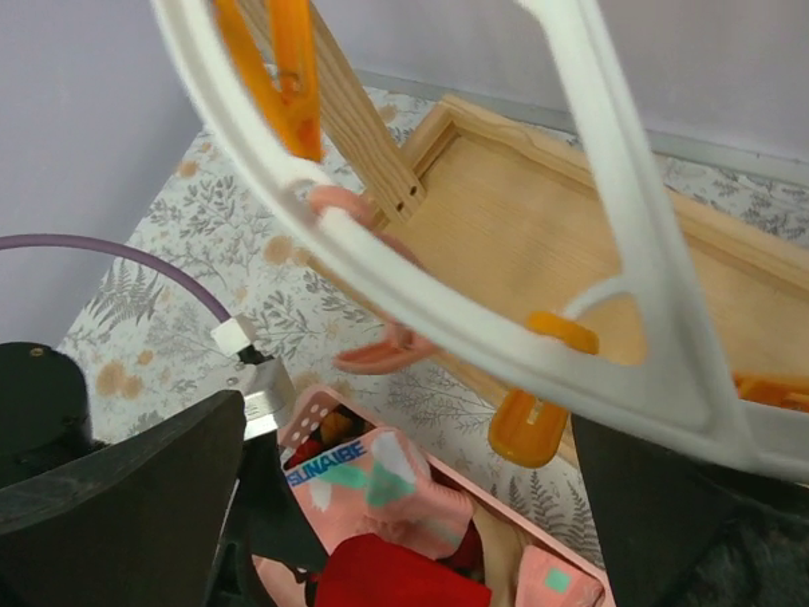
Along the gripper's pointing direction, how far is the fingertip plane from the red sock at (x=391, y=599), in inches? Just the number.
1.4

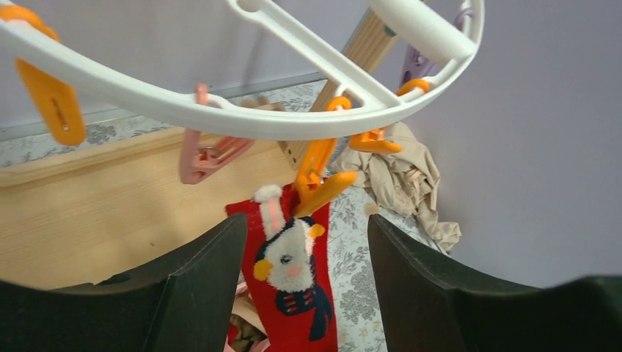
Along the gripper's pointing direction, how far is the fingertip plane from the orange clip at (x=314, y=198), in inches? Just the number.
0.6

